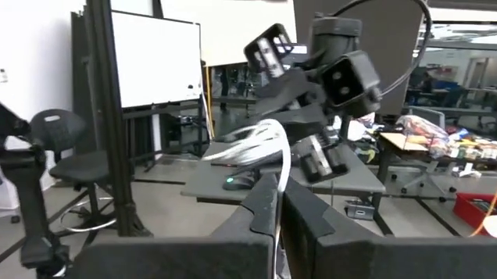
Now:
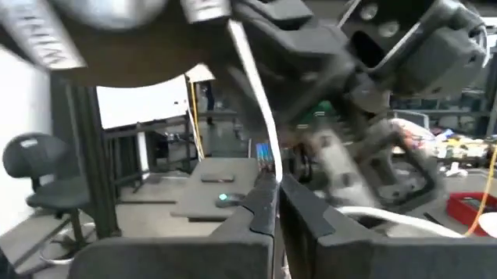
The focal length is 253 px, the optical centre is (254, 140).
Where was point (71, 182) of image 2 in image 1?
[89, 157]
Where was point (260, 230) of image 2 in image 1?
on the gripper
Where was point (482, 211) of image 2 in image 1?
[490, 213]
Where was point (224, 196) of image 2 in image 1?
[231, 179]
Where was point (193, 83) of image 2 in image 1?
[208, 67]
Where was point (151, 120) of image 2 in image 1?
[166, 102]
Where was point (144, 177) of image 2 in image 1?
[156, 157]
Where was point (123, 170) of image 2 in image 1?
[136, 149]
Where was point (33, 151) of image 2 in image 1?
[56, 126]
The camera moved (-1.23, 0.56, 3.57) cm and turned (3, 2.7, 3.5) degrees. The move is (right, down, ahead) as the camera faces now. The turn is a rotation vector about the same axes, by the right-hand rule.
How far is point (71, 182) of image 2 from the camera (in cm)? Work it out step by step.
Same point in image 1: (89, 157)
Lens distortion: small
Without the rotation = (89, 157) rotated by (-3, -2.7, -3.5) degrees = (72, 182)
Disparity in x = 72 - 71 = 1 px, too small to triangulate
Depth by eye ≈ 182.8 cm
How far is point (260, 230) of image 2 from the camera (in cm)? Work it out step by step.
Same point in image 1: it moves with the camera, so can't triangulate
Depth by eye ≈ 6.0 cm
